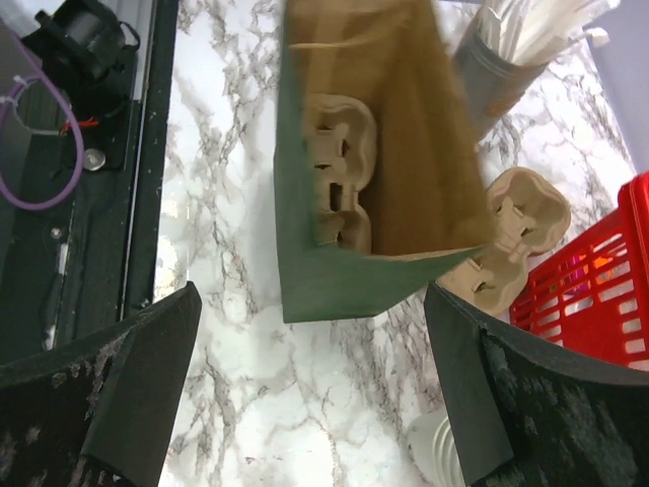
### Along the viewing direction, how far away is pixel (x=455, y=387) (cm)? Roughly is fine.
Approx. 12 cm.

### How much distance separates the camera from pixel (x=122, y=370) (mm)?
Approx. 94 mm.

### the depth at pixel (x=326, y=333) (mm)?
Approx. 469 mm.

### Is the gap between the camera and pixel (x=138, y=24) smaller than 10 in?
Nope.

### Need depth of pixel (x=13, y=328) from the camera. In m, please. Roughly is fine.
Approx. 0.42 m.

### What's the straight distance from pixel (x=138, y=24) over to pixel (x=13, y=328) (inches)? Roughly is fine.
Approx. 18 in.

